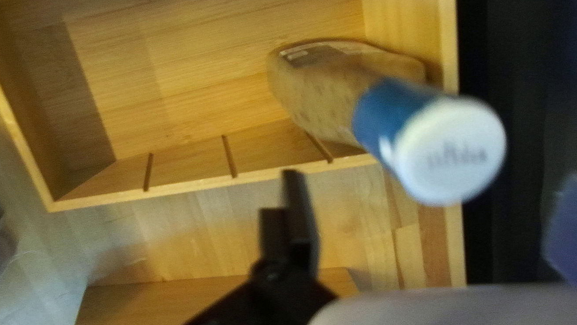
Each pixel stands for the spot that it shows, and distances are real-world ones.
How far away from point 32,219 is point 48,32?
15.9 centimetres

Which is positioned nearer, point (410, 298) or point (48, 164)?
point (410, 298)

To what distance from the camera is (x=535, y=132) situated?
0.583m

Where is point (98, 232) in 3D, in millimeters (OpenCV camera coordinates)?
(-168, 62, 390)

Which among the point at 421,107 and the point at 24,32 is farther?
the point at 24,32

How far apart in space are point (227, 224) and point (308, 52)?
0.589 feet

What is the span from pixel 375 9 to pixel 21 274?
0.369 meters

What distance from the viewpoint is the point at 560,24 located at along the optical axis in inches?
19.91

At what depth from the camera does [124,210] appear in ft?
1.275

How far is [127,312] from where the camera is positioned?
0.382 m

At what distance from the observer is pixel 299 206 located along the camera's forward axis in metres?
0.142

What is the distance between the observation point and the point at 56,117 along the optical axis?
1.109 feet

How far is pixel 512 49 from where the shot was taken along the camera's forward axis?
1.899 ft

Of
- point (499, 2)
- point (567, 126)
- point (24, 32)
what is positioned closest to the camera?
point (24, 32)

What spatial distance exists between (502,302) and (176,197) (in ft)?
1.094

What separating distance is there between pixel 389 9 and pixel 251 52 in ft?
0.340

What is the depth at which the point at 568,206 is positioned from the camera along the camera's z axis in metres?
0.156

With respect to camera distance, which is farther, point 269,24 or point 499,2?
point 499,2

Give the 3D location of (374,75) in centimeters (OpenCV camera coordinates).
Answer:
(4.2, -4.2, 23.2)

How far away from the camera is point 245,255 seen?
431mm

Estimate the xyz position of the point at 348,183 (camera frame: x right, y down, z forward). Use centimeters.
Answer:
(5.3, 1.9, 42.5)

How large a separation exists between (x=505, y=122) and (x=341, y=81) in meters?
0.464

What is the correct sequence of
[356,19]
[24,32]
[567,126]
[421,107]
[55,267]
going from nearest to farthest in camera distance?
[421,107] < [24,32] < [356,19] < [55,267] < [567,126]
